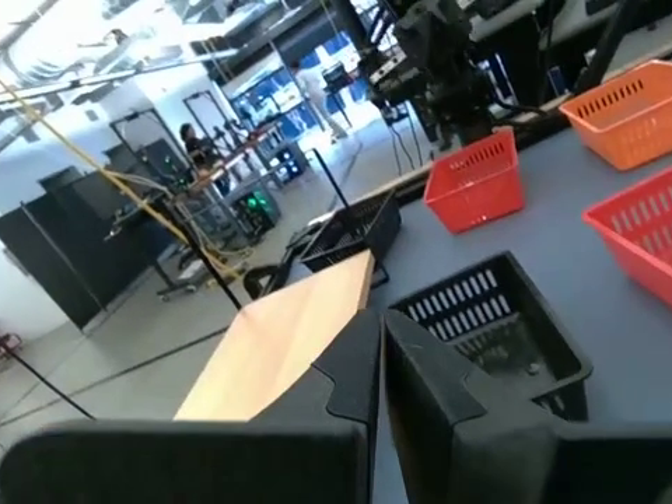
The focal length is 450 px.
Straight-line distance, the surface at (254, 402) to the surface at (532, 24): 0.95 meters.
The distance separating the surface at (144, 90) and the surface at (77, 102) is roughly 0.65 meters.
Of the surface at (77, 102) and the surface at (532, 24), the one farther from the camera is the surface at (77, 102).
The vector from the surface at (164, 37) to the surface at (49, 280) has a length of 2.75 meters.
